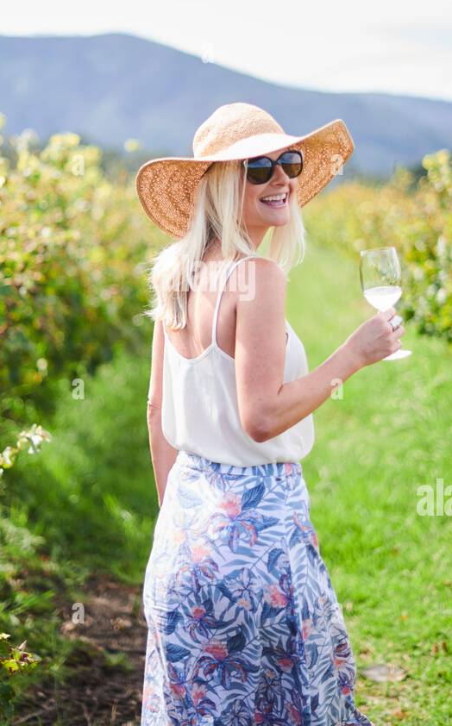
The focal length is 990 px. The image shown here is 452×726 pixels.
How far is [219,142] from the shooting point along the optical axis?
2.40 meters

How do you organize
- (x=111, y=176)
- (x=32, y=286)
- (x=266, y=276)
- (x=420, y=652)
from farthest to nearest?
(x=111, y=176), (x=32, y=286), (x=420, y=652), (x=266, y=276)

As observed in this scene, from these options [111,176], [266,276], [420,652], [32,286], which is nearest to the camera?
[266,276]

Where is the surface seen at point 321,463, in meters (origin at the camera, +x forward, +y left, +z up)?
(6.18, -0.59, -0.62)

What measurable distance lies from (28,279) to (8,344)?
1.58 feet

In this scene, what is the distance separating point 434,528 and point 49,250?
248cm

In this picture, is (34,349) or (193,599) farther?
(34,349)

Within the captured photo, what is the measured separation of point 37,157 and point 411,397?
11.1 feet

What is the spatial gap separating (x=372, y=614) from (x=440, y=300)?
2.53 meters

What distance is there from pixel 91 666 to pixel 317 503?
1802mm

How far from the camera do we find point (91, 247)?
7.10 meters

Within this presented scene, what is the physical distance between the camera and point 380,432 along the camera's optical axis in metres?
6.42

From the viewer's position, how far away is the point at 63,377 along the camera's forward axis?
6.87m

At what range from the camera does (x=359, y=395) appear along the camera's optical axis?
7.23 meters

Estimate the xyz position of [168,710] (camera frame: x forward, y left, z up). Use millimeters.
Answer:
(2378, 136, -824)

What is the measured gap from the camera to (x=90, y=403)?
710cm

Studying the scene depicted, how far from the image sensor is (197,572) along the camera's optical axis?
2.31m

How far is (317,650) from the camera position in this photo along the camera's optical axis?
7.91 ft

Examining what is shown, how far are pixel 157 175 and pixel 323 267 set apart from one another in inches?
533

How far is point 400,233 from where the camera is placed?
7.99 meters

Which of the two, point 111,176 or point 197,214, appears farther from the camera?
point 111,176

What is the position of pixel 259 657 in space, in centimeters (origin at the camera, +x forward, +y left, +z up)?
(234, -8, -69)

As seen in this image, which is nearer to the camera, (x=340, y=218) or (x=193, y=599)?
(x=193, y=599)
